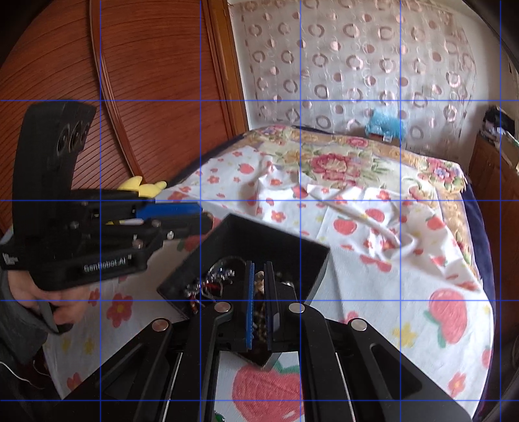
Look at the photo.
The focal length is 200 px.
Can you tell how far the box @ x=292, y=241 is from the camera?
20.0 cm.

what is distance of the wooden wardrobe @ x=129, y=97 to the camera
62.1 cm.

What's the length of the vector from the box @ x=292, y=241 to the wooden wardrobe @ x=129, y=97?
91.8 cm.

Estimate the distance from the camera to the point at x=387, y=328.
15.7 cm.

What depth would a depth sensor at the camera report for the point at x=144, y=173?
82.9 cm.

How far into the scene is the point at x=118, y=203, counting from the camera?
14.0 cm.

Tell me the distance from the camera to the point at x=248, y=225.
22.6 cm.

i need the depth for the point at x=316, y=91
157.4 cm.

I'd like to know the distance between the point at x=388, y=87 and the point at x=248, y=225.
189.2 cm.

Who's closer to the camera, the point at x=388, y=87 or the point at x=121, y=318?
The point at x=121, y=318.

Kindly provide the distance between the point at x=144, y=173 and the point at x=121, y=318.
80.2 cm.

